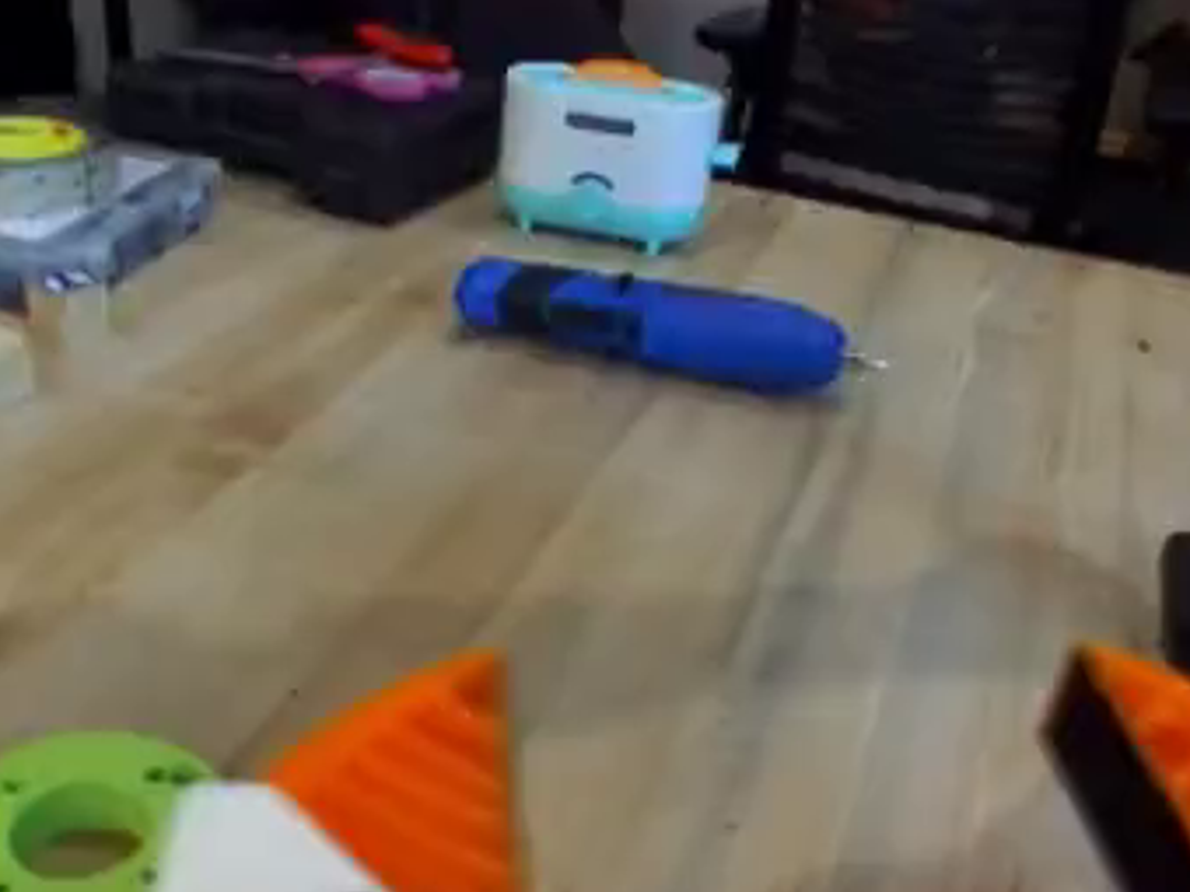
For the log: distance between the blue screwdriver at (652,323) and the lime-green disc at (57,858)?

413 millimetres

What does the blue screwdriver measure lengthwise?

208 millimetres

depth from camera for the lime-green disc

372 millimetres

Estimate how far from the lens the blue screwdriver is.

649 millimetres

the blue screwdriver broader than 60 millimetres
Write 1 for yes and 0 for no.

0

